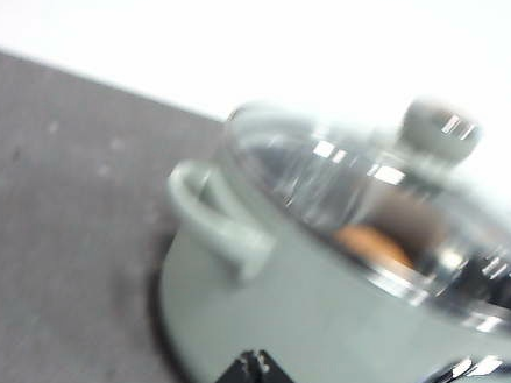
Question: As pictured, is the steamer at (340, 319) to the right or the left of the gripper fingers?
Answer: Right

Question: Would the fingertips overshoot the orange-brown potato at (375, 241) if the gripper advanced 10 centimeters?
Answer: No

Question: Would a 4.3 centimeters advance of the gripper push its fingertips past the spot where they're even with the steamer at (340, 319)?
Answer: No

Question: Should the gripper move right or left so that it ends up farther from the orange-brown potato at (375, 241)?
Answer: Left

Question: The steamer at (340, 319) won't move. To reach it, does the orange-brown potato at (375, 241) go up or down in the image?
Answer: Down

